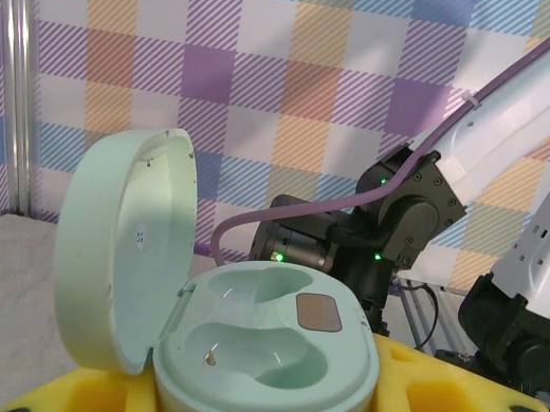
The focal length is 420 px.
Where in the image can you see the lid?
[122,259]

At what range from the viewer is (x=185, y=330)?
0.240 ft

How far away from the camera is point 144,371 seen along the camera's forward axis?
0.07 meters

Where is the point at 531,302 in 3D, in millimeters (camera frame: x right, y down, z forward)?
(230, 87, 376)

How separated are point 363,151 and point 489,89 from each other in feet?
1.21

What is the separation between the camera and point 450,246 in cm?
73.5

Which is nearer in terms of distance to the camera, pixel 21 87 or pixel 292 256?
pixel 292 256

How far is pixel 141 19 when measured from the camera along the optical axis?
27.14 inches

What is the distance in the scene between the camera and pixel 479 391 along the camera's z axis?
0.07 metres

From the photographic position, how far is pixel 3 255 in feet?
1.97

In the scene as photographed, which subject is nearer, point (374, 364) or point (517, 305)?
point (374, 364)

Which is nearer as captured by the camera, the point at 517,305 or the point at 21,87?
the point at 517,305

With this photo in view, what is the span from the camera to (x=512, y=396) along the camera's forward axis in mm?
64

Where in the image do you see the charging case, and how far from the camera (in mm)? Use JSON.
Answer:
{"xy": [264, 359], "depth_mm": 72}

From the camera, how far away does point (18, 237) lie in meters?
0.66

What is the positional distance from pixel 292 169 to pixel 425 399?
66.9 centimetres

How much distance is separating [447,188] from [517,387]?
0.21 metres

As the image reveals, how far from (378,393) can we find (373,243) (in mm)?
278

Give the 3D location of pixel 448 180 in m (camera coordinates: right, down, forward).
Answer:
(0.135, -0.020, 0.325)
